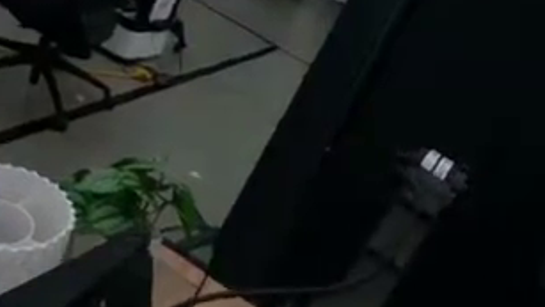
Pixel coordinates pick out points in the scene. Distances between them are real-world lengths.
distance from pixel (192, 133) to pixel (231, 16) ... 168 cm
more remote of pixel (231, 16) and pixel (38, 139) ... pixel (231, 16)
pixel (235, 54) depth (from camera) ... 389 cm
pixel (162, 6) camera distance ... 321 cm
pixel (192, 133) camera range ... 284 cm
